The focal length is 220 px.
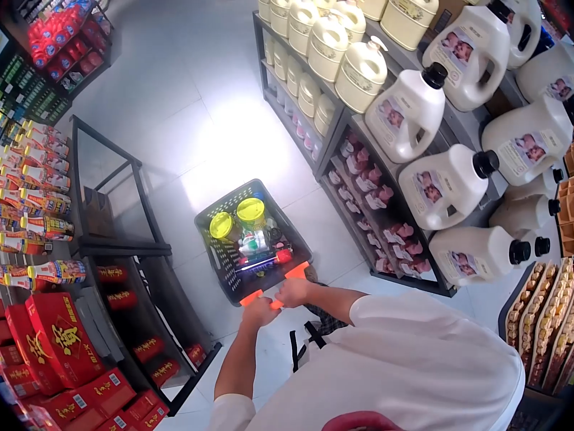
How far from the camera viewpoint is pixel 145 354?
2.313 feet

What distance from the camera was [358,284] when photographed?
1437 mm

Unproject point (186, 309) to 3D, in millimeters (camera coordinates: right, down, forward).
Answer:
(-676, 642, 1302)

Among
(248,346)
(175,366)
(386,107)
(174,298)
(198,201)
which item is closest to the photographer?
(248,346)

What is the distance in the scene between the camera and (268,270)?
3.541ft

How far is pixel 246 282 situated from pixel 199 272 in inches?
22.86

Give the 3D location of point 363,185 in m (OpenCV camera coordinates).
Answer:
(0.347, -0.135, 0.962)

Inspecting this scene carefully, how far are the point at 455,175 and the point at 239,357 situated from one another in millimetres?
623

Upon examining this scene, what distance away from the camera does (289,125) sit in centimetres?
147.7

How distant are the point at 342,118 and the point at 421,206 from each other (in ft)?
1.439

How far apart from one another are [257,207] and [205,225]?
275 mm

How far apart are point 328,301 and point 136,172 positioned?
1651mm

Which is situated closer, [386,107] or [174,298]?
[386,107]

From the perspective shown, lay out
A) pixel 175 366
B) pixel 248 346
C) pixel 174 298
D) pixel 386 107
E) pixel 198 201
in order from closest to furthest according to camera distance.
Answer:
pixel 248 346 < pixel 386 107 < pixel 175 366 < pixel 174 298 < pixel 198 201

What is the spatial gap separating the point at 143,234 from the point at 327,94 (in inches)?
57.94

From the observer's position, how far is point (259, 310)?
0.571 m

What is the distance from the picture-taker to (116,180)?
1442 mm

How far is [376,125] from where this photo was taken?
24.75 inches

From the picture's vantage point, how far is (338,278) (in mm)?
1406

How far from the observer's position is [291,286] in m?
0.602

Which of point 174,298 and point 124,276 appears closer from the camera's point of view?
point 124,276

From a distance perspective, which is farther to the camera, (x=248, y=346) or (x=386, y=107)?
(x=386, y=107)

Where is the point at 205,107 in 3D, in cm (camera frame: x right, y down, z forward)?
(-67.1, -88.5, 159.3)
